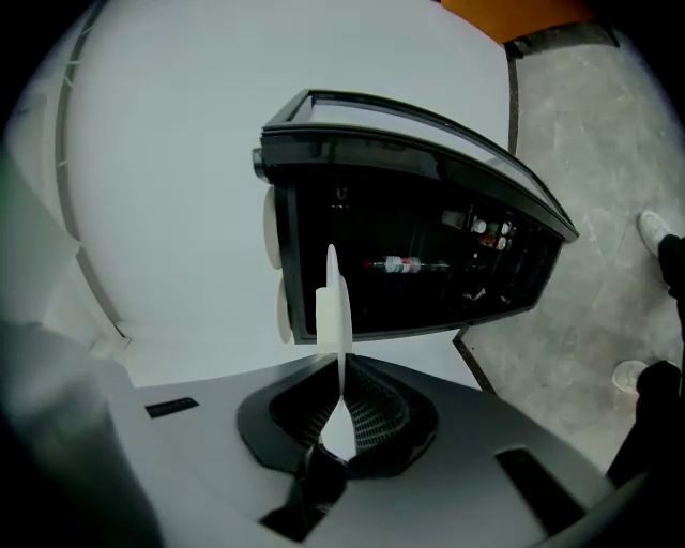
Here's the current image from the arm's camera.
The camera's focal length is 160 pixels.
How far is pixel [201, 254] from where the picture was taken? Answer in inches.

Around 21.0 in.

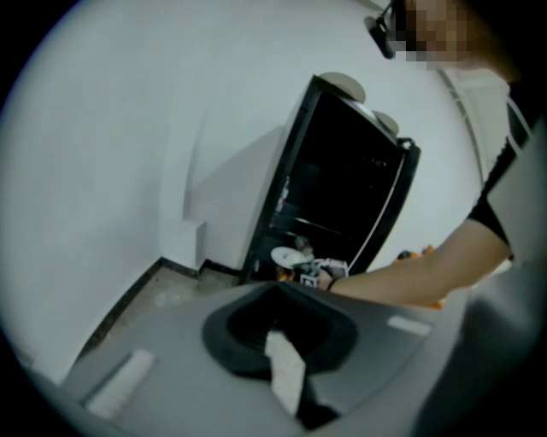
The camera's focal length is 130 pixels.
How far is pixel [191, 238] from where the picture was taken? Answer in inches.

Around 25.6 in.

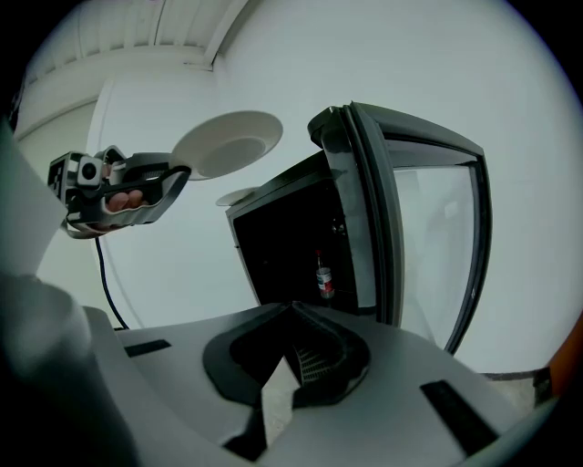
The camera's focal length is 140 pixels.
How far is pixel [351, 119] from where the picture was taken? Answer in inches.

Around 2.7 in.

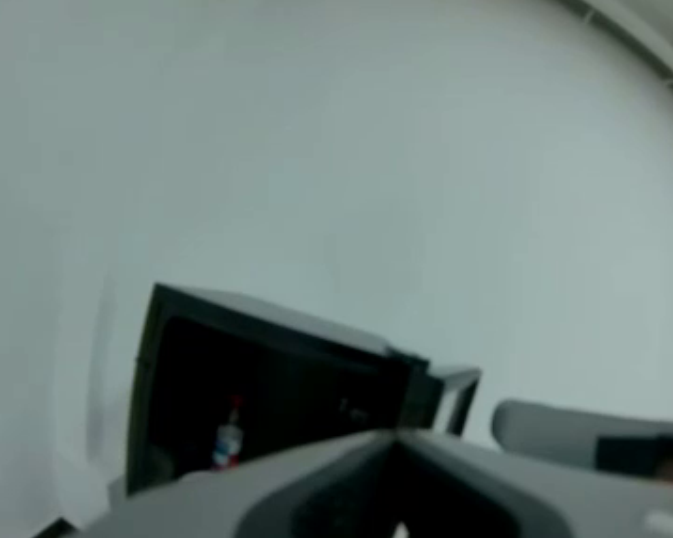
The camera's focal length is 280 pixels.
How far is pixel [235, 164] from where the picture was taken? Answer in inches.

Around 29.1 in.

